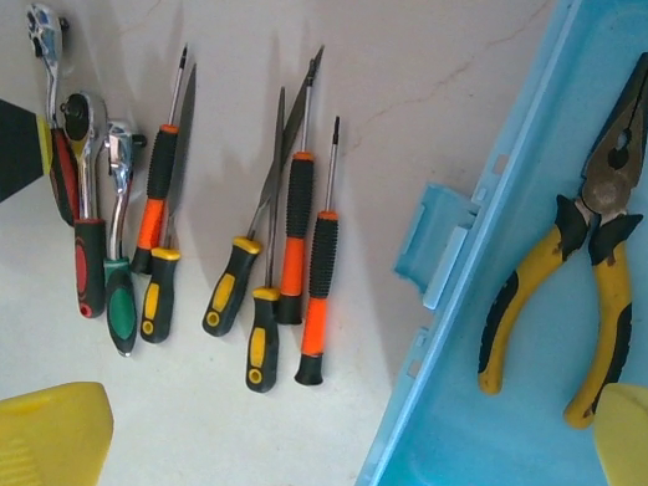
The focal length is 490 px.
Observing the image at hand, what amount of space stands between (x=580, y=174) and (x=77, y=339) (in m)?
0.342

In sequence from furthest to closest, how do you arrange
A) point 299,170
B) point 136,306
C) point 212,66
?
1. point 136,306
2. point 212,66
3. point 299,170

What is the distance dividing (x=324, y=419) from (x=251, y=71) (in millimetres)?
204

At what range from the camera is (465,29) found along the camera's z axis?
22.9 centimetres

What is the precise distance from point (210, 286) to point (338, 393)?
0.334ft

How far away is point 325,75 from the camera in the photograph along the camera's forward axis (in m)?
0.262

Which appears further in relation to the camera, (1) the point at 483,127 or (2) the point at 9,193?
(2) the point at 9,193

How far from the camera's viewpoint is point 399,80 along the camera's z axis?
0.245 meters

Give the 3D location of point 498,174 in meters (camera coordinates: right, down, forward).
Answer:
(0.059, -0.023, 0.163)

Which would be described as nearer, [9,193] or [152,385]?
[9,193]

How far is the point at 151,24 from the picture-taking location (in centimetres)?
30.9

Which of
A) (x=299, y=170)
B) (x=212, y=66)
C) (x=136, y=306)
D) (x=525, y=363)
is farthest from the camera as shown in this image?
(x=136, y=306)

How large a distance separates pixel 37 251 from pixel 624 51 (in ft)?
1.281

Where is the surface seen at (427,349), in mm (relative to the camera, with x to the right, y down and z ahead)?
(38, 39, 178)

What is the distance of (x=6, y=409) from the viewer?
0.082 meters

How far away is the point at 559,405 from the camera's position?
0.733ft

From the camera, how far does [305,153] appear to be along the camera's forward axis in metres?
0.263

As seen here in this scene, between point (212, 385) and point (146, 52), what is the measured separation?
21.5 cm

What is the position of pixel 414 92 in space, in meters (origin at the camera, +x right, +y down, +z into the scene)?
(0.046, -0.076, 0.242)

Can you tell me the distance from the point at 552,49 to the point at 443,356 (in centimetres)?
15.2

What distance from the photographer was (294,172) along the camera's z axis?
0.263 metres

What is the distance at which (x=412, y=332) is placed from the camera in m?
0.253

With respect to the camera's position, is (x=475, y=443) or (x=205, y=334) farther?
(x=205, y=334)
